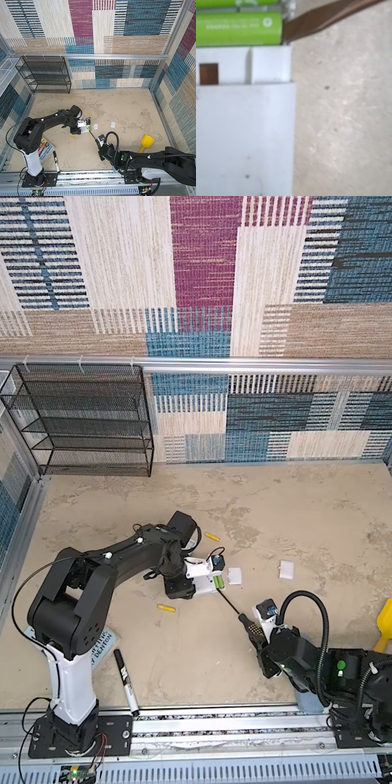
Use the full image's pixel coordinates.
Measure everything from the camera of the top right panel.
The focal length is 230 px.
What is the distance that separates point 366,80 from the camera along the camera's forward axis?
9.3 cm

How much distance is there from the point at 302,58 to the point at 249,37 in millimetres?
25

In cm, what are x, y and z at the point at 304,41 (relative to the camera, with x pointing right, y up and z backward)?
(0.2, 1.8, -8.4)

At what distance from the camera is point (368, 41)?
0.297 feet

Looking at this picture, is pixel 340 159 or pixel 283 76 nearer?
pixel 283 76

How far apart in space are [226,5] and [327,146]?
0.192 feet

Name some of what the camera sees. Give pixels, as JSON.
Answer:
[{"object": "white remote control", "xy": [210, 156]}]

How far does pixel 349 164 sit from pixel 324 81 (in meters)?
0.032

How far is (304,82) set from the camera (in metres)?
0.086

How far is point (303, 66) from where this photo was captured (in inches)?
3.36

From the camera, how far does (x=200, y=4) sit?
6.3 cm

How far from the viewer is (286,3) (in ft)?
0.242

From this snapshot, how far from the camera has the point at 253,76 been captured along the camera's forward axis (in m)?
0.066

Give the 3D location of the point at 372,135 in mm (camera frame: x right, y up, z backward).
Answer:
(26, -13, -98)

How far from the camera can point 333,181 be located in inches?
3.85

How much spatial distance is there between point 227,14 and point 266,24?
1.1 centimetres
